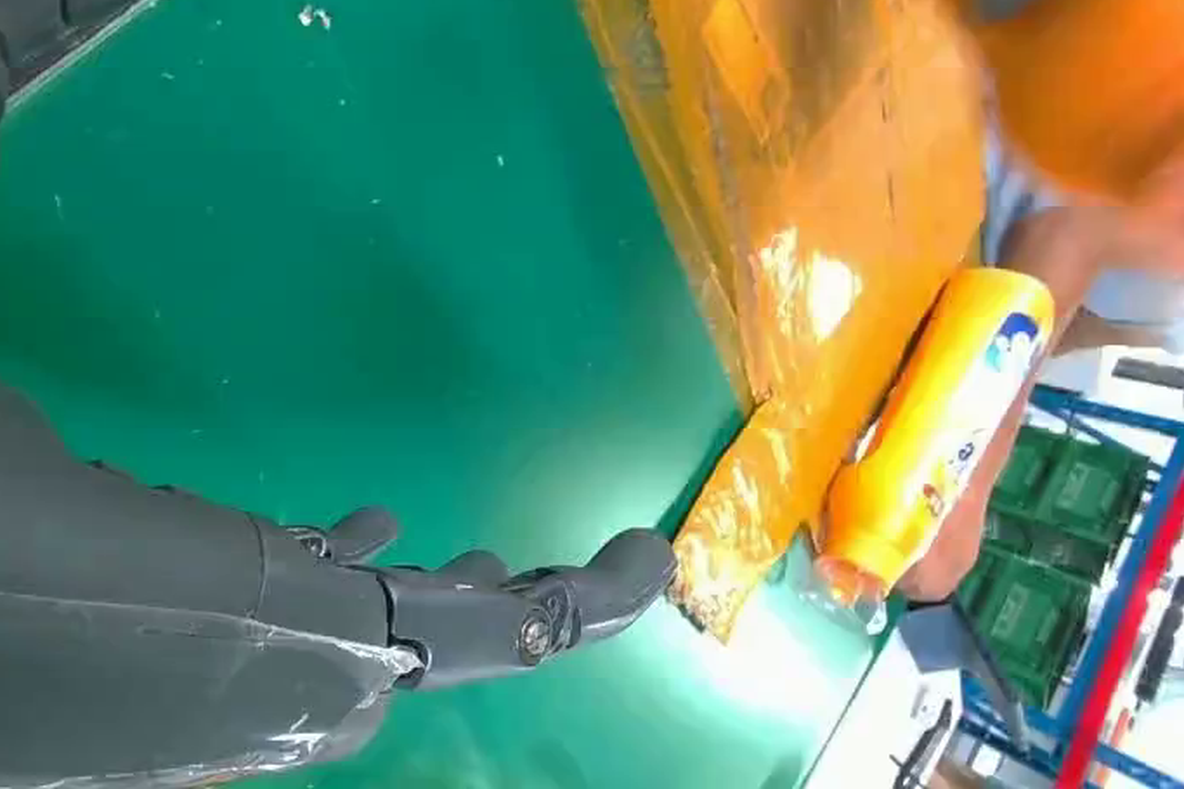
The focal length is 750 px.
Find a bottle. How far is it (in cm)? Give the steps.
Pixel: (987, 333)
Edge pixels: (832, 599), (1020, 275)
Span in the image = sqrt((1020 - 832)^2 + (599 - 275)^2) = 375 px
Actual span: about 28.9 cm
Depth = focal length * actual span / span in the image = 750 * 28.9 / 375 = 57.8 cm
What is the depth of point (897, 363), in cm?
60.0
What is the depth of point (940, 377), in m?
0.543
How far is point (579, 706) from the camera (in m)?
0.420
